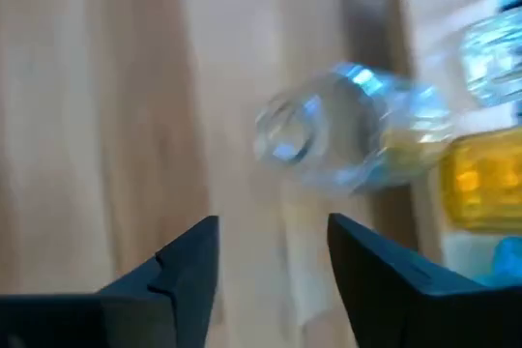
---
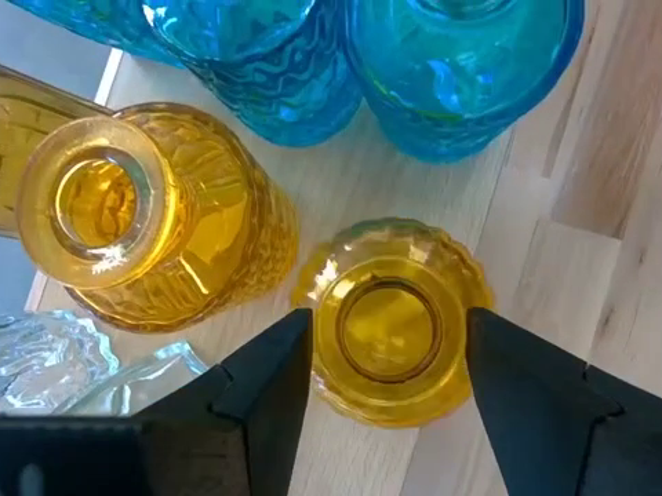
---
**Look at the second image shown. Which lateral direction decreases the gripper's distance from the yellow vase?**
left

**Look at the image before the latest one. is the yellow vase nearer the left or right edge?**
right

